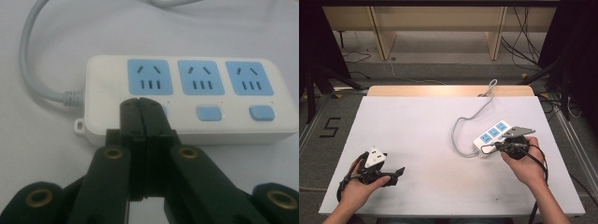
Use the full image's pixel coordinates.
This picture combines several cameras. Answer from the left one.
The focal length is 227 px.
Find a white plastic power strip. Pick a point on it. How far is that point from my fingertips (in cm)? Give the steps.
Where the fingertips would meet: at (135, 114), depth ≈ 11.2 cm
White plastic power strip: at (191, 102), depth ≈ 17.1 cm
Ahead = object depth - fingertip depth = 17.1 - 11.2 = 5.9 cm
Right of the fingertips ≈ 4.7 cm
Down from the fingertips ≈ -0.6 cm
Distance = √(ahead² + right² + down²) = √(5.9² + 4.7² + (-0.6)²) = 7.6 cm
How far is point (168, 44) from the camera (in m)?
0.238
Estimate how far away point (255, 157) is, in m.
0.187
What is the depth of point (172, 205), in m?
0.072
